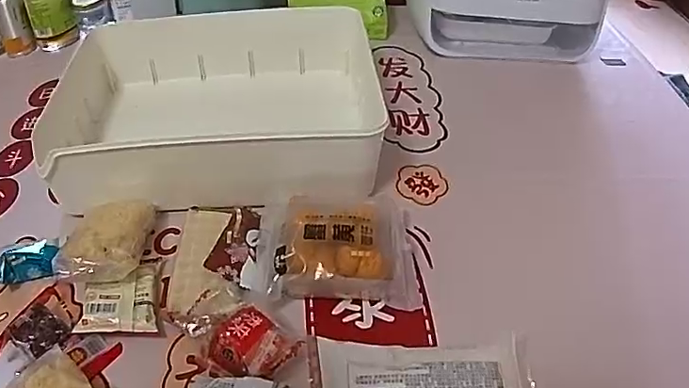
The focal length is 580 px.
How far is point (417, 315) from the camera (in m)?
0.436
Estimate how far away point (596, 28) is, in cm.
63.2
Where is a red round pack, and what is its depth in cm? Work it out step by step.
Location: (247, 344)
Edges: (219, 325), (275, 370)
Span in the image = sqrt((275 - 219)^2 + (370 - 325)^2) = 72 px
Actual span: about 4.9 cm
Depth = focal length * actual span / span in the image = 580 * 4.9 / 72 = 39.5 cm
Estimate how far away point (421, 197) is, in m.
0.520
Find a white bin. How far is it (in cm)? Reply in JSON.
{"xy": [236, 105], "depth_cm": 61.9}
